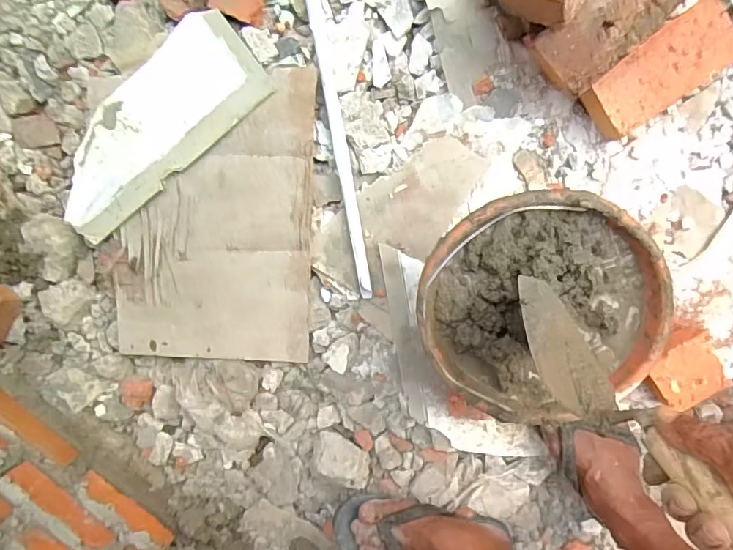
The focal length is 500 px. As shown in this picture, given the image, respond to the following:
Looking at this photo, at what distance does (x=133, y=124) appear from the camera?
2.173 feet

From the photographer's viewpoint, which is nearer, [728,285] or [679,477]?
[679,477]

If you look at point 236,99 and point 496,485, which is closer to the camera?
point 236,99

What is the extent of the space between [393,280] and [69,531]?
0.52 m

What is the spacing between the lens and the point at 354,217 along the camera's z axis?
66.2cm

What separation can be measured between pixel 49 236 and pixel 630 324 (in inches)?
29.03

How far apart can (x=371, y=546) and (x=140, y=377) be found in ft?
1.35

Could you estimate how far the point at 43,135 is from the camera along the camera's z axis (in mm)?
691

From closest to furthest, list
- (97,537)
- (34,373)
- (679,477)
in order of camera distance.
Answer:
(679,477) → (97,537) → (34,373)

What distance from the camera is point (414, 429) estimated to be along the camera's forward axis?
2.405 ft

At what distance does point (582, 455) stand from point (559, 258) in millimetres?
296

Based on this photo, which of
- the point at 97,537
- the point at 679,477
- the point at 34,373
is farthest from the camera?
the point at 34,373

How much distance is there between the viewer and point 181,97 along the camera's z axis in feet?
2.14

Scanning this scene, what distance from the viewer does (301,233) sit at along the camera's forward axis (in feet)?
2.18

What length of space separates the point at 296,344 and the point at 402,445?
221 millimetres

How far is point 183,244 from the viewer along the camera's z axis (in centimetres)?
68.1

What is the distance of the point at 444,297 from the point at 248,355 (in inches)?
12.57

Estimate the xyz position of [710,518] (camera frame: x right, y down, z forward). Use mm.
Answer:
(209, 149, 304)

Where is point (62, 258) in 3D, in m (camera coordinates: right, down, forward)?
(-0.426, -0.022, 0.701)

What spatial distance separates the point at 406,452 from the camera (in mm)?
738

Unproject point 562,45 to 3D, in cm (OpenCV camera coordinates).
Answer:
(21.0, -24.4, 56.0)

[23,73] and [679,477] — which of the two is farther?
[23,73]

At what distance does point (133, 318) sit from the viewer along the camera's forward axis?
693 mm
